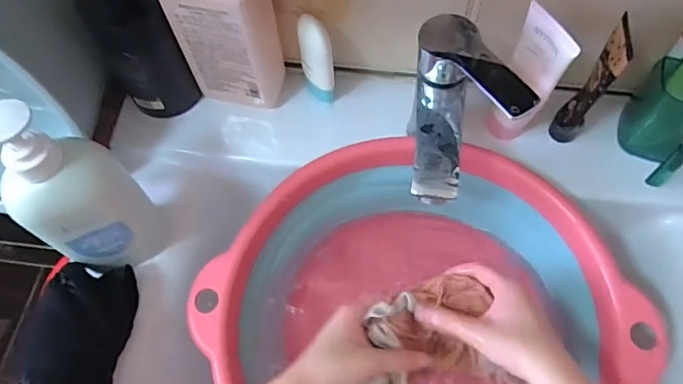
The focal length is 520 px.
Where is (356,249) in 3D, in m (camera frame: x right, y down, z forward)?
(0.018, 0.069, 0.619)

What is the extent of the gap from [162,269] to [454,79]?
1.117 ft

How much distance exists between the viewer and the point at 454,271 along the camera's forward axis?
46.7 cm

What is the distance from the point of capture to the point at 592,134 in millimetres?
567

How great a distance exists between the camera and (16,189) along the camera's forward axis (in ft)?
1.270

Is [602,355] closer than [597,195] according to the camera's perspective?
Yes

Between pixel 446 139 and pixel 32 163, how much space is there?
0.316m

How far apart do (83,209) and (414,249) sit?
1.186ft

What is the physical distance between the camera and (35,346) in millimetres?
449

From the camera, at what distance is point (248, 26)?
461 millimetres

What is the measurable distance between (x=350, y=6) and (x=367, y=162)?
162 mm

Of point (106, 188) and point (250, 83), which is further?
point (250, 83)

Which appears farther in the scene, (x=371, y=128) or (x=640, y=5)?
(x=371, y=128)

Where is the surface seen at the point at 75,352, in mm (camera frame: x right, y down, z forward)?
(-232, 140, 450)

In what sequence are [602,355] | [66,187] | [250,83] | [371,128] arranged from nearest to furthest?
[66,187] < [602,355] < [250,83] < [371,128]

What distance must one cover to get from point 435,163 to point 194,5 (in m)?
0.253

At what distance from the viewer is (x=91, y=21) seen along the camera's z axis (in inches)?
19.49

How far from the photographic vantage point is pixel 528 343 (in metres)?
0.394

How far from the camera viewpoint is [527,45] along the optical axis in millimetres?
462

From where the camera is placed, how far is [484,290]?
17.85 inches

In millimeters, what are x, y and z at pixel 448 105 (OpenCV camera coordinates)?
(97, -79, 469)

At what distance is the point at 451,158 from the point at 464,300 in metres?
0.127

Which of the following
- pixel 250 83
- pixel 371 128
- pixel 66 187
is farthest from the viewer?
pixel 371 128
